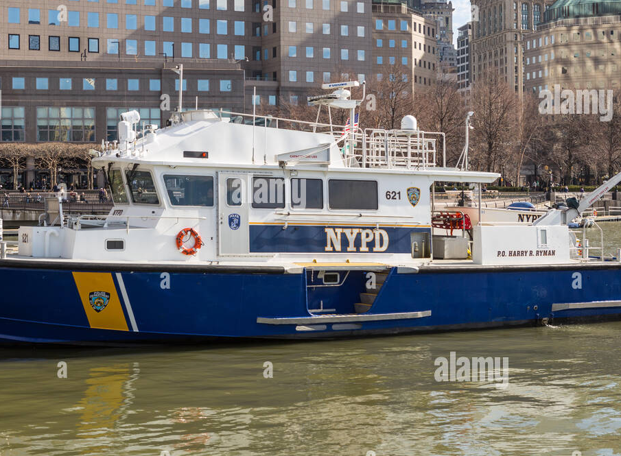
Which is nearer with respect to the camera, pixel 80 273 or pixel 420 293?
pixel 80 273

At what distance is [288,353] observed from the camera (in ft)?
57.5

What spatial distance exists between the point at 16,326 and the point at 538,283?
11.9 metres

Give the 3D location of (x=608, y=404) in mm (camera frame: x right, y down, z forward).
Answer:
(4755, 2824, 14139)

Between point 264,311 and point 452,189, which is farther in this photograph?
point 452,189

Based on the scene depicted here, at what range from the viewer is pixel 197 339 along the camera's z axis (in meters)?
17.3

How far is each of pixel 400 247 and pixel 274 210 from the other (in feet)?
10.7

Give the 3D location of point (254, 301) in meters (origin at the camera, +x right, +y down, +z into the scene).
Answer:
(-1.12, 1.48, 17.52)

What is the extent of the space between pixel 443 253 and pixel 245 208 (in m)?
5.41

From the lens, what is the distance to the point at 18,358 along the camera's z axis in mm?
16558

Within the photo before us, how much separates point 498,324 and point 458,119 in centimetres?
5915

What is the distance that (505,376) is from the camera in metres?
15.9

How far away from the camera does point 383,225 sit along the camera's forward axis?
19.6 metres

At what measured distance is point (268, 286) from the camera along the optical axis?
1761cm

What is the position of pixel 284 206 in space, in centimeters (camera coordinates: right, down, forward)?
(-56, -47, 1854)

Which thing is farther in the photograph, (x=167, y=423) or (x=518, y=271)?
(x=518, y=271)

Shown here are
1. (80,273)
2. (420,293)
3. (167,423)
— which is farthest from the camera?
(420,293)

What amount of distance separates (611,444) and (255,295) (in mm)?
7726

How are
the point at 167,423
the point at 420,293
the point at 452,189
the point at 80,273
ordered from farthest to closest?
1. the point at 452,189
2. the point at 420,293
3. the point at 80,273
4. the point at 167,423

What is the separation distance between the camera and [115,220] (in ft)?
58.6

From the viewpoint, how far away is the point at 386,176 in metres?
19.6

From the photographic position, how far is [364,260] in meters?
19.3

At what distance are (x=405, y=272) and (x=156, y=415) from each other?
7402 mm
